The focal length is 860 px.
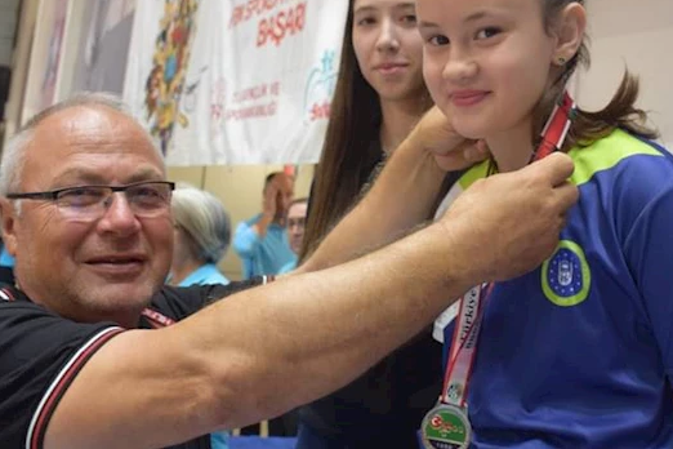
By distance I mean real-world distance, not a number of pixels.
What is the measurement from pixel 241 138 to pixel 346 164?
3.00 m

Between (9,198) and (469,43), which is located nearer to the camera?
(469,43)

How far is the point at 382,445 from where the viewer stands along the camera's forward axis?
61.2 inches

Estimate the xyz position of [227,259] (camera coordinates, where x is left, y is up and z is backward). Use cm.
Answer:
(100, -32, -806)

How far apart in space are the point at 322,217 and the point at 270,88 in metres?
2.73

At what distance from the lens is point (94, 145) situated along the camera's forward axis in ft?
4.37

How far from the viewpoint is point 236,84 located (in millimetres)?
4983

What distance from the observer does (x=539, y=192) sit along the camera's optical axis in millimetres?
990

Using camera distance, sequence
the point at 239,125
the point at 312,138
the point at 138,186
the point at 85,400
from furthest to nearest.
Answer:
the point at 239,125 → the point at 312,138 → the point at 138,186 → the point at 85,400

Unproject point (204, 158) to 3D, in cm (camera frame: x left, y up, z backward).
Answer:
(83, 42, -547)

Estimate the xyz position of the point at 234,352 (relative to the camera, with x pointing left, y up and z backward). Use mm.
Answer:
(109, -136, -939)

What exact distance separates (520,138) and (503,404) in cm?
36

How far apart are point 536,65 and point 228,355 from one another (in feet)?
1.73

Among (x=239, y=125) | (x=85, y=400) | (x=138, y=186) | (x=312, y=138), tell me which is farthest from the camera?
(x=239, y=125)

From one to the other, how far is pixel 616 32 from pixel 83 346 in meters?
1.96

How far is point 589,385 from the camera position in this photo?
98 cm

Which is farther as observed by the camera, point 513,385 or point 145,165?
point 145,165

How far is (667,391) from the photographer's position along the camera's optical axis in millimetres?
1006

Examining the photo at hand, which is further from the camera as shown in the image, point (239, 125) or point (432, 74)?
point (239, 125)

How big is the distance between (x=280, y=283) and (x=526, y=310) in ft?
1.01

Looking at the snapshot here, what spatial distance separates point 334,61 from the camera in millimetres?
3678

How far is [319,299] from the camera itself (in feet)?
3.10

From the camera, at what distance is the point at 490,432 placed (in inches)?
40.6
